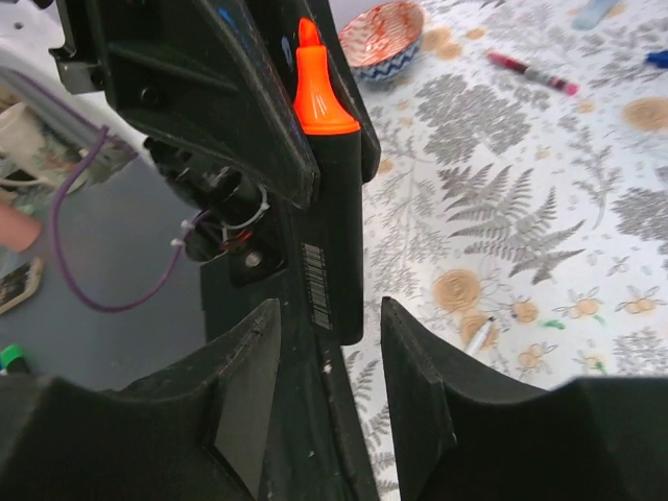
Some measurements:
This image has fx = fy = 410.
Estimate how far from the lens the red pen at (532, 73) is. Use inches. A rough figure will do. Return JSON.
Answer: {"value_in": 17}
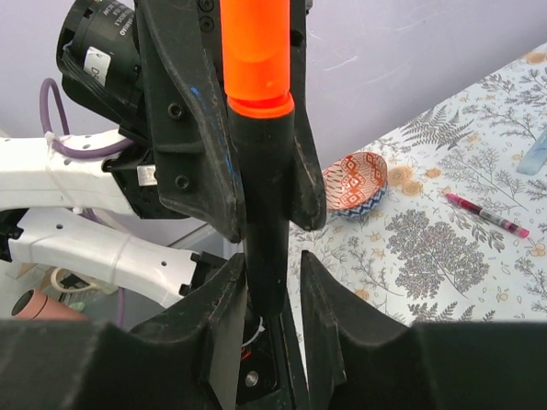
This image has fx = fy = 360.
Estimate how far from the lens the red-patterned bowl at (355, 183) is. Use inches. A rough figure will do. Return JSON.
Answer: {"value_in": 23}
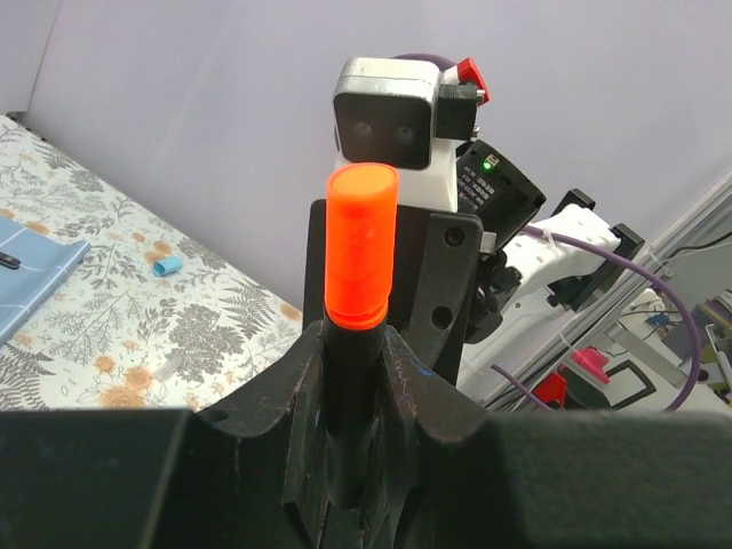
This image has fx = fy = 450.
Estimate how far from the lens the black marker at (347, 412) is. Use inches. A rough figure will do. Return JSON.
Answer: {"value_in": 5}
